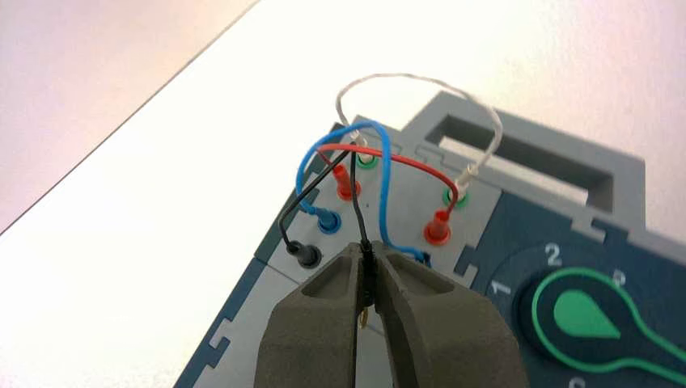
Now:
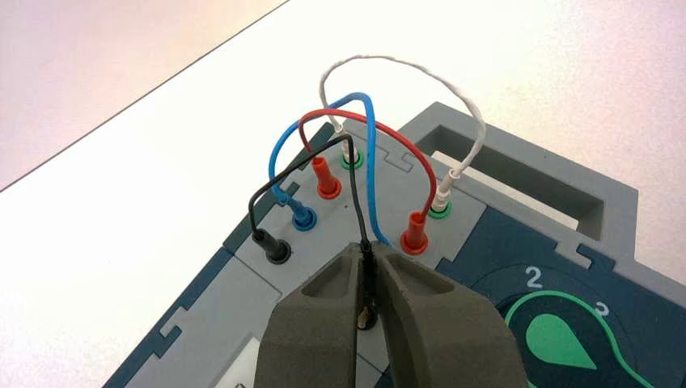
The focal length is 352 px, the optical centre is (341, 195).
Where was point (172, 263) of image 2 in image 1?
[199, 271]
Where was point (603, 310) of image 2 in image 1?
[621, 279]
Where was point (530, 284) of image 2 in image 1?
[550, 262]
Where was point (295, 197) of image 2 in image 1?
[319, 204]
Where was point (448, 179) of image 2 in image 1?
[466, 174]
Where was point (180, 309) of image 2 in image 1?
[225, 320]
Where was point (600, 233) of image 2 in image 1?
[612, 205]
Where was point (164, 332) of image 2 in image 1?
[213, 344]
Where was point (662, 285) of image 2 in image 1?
[673, 250]
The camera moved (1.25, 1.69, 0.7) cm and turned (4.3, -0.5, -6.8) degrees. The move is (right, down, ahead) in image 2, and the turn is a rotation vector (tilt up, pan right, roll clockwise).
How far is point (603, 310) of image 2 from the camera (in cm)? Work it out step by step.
In image 1: (621, 279)
Lens distortion: small
With the camera's turn undone = (621, 279) rotated by (-4.3, 0.5, 6.8) degrees = (619, 342)
Parallax in y = 342 - 310 = 32 px
Pixels from centre = 342 - 195 = 147 px
Depth = (focal length * move down - pixels from centre * move ahead) / parallax = (352 * 1.69 - 147 * 0.7) / 32 = (594.88 - 102.9) / 32 = 491.98 / 32 = 15.4 cm
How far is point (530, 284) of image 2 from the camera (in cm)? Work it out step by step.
In image 1: (550, 262)
Lens distortion: small
With the camera's turn undone = (550, 262) rotated by (-4.3, 0.5, 6.8) degrees = (547, 315)
Parallax in y = 315 - 284 = 31 px
Pixels from centre = 315 - 195 = 120 px
Depth = (focal length * move down - pixels from centre * move ahead) / parallax = (352 * 1.69 - 120 * 0.7) / 31 = (594.88 - 84) / 31 = 510.88 / 31 = 16.5 cm
